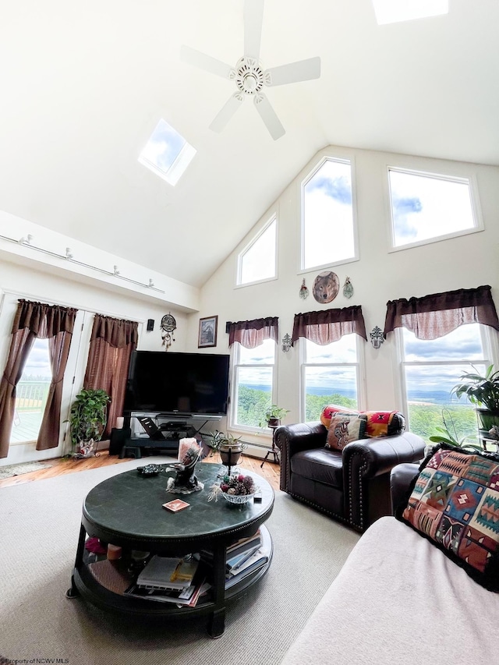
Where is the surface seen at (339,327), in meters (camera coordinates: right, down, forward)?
(1.22, -0.07, 3.82)

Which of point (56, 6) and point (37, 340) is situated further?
point (37, 340)

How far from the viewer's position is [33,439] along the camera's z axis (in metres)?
3.78

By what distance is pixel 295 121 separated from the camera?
12.6 feet

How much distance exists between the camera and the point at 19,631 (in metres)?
1.29

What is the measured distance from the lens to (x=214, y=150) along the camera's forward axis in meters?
3.83

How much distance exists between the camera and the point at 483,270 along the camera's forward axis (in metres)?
2.93

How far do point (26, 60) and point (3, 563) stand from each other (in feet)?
12.7

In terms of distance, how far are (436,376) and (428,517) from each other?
7.47ft

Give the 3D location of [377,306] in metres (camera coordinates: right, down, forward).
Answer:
(1.62, -0.33, 3.57)

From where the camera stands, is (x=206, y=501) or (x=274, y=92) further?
(x=274, y=92)

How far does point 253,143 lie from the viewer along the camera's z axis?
3934mm

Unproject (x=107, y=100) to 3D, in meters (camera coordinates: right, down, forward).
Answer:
(-1.48, -2.43, 2.96)

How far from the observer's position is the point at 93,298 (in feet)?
14.9

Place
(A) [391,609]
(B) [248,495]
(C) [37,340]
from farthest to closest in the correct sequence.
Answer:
(C) [37,340]
(B) [248,495]
(A) [391,609]

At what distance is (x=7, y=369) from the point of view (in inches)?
140

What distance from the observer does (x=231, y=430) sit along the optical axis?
189 inches

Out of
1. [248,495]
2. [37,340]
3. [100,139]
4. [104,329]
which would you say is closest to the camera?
[248,495]

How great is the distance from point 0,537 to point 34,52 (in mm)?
3909

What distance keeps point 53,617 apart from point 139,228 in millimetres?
4163

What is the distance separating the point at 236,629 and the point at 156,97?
4.50 m

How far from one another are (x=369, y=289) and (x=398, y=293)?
0.35m

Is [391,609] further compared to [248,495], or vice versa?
[248,495]
